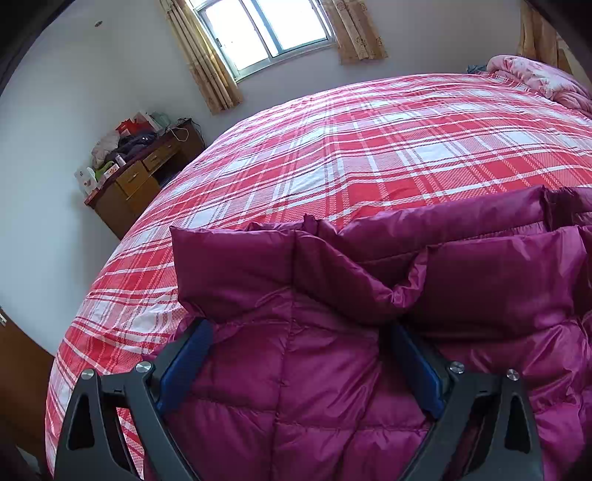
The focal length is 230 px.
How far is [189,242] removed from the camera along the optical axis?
3.89 inches

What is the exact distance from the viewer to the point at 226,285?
0.344ft

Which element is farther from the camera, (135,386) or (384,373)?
(384,373)

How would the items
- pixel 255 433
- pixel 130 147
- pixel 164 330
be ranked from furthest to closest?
1. pixel 130 147
2. pixel 164 330
3. pixel 255 433

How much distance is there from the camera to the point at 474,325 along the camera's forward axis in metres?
0.077

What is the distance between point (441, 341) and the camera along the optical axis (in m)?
0.087

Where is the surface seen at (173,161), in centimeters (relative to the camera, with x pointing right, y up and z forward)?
(-114.3, 86.2, 173.9)

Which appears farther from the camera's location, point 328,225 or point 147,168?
point 147,168

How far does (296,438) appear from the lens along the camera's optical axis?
0.069 meters

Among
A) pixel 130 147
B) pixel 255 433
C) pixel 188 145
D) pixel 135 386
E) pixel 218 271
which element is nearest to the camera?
pixel 135 386

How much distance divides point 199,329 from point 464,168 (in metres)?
0.269

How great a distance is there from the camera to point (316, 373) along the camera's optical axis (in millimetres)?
87

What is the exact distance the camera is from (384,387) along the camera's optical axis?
0.082 meters

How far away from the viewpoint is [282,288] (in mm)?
110

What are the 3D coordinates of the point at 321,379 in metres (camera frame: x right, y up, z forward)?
(0.010, -0.052, 0.085)

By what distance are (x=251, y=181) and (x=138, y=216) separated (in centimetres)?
144.8

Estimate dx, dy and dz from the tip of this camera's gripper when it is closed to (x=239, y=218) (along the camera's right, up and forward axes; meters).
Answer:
(-0.070, 0.080, 0.137)

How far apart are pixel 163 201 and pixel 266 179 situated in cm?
32.9

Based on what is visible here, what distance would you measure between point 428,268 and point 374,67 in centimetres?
199.8

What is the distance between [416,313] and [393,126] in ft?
1.074

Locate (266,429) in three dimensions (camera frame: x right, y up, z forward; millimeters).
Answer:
(-13, -72, 73)

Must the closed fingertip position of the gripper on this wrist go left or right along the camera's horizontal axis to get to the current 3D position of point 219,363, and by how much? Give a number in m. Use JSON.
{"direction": "left", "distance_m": 0.038}

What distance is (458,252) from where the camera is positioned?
76 mm

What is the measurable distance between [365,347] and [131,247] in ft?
1.495

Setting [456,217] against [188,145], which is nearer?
[456,217]

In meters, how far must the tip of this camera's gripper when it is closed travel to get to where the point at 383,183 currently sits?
0.156

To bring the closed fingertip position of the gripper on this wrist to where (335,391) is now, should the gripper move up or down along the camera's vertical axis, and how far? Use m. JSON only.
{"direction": "down", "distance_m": 0.021}
